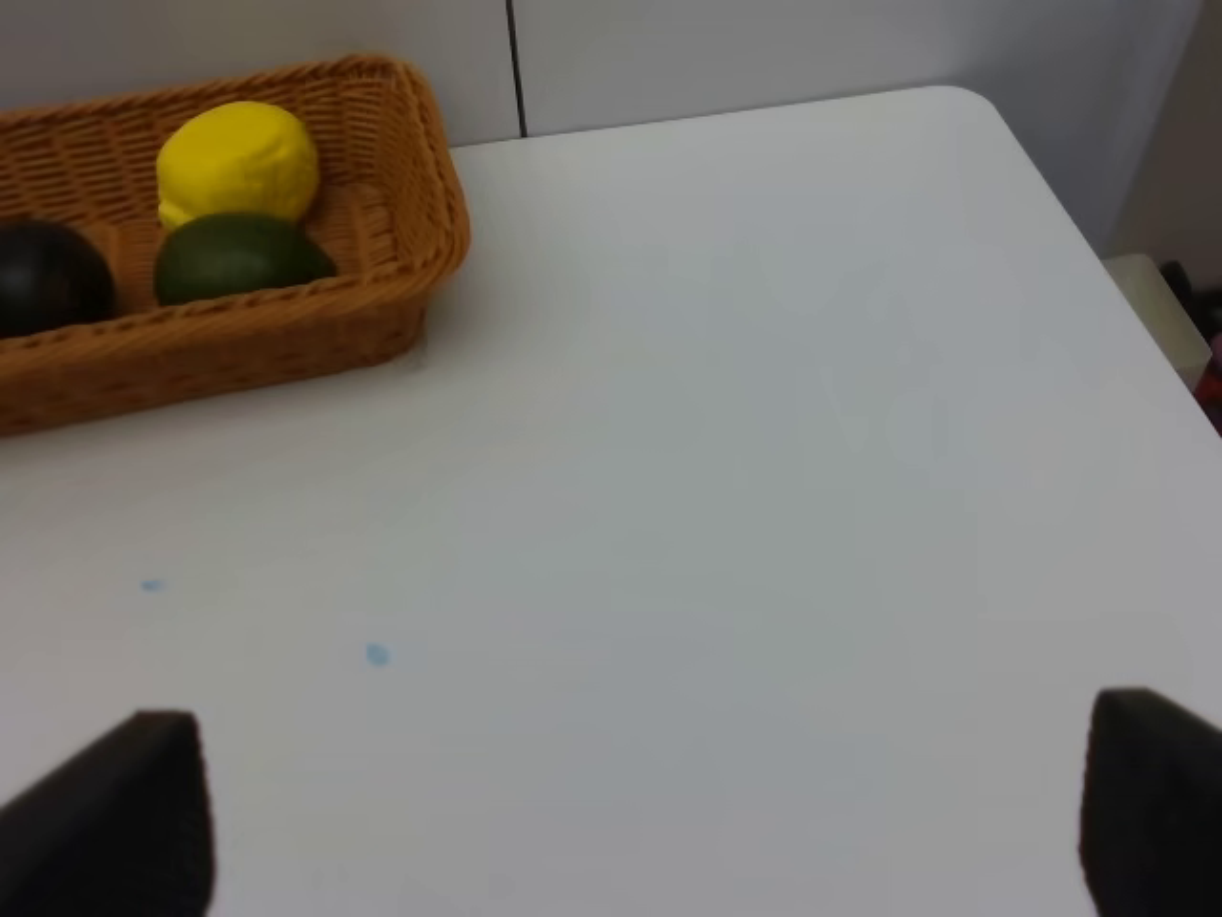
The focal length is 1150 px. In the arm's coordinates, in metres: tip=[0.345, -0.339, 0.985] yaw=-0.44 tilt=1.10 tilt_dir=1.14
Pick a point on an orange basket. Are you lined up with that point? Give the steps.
Orange basket: at (384, 287)
Where the gripper would land if it went straight down: below the picture
Gap right in the picture ~ -0.098 m
Gap up in the picture ~ 0.307 m
Picture right, in the arm's axes = (cos(yaw), sin(yaw)) = (cos(-0.44), sin(-0.44)) = (0.905, -0.426)
Picture up, in the arm's axes = (-sin(yaw), cos(yaw)) = (0.426, 0.905)
Move = gap right * picture right + gap up * picture up = -0.098 * (0.905, -0.426) + 0.307 * (0.426, 0.905) = (0.042, 0.320) m
Goal = tip + move = (0.345, -0.339) + (0.042, 0.320) = (0.387, -0.019) m
Distance to move = sqrt(0.042**2 + 0.320**2) = 0.323 m
Lined up (within 0.02 m)? 0.323 >= 0.02, so no
